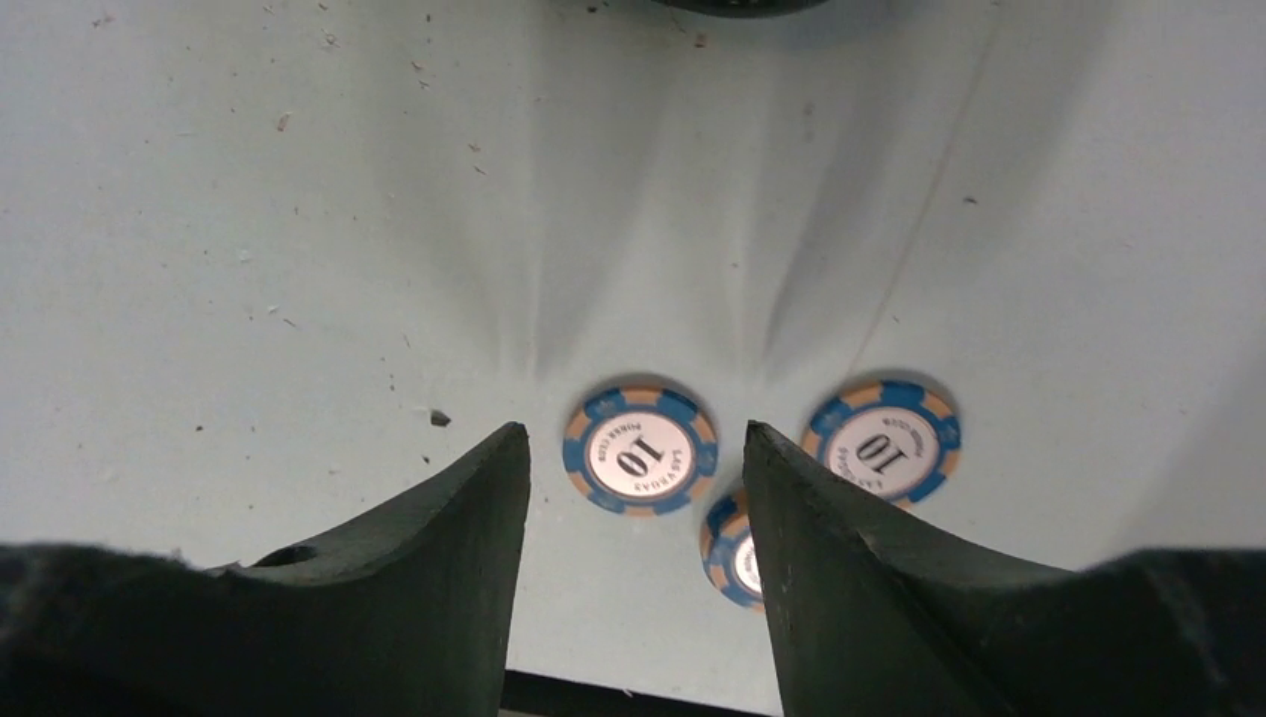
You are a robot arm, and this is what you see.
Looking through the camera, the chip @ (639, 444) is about 16.6 cm away.
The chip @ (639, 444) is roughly 4.0 cm across.
